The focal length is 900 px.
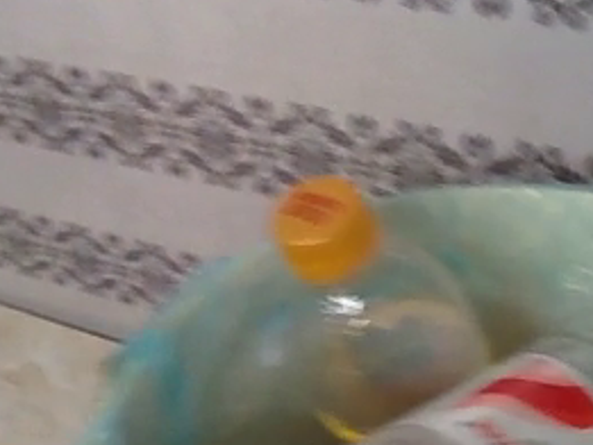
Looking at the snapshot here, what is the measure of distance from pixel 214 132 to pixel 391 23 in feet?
0.440

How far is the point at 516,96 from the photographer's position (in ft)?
1.424

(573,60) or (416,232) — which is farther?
(573,60)

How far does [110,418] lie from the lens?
0.830ft

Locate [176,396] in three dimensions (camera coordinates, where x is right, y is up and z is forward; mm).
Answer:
(-39, -56, 286)

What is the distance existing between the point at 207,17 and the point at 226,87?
0.043 metres

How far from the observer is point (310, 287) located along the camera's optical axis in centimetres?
28.8

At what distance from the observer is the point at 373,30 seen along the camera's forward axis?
0.440 metres

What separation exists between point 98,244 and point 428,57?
0.293m

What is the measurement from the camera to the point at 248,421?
32.8 centimetres

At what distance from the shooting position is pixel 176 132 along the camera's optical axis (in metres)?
0.532

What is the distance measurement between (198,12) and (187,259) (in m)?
0.189

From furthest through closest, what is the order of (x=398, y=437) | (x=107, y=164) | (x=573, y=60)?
1. (x=107, y=164)
2. (x=573, y=60)
3. (x=398, y=437)

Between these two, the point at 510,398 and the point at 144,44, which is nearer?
the point at 510,398

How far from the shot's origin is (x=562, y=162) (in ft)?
1.467

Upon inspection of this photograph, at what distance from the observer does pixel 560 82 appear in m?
0.421

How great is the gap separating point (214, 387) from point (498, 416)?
11.7cm

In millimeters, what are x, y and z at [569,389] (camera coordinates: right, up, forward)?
(69, -43, 235)

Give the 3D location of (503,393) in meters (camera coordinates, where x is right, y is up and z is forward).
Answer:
(0.051, -0.043, 0.229)

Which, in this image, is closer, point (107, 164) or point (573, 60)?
point (573, 60)

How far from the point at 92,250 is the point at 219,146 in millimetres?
164

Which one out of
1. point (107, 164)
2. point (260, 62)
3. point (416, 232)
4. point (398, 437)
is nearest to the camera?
point (398, 437)

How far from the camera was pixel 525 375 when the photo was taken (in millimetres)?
238
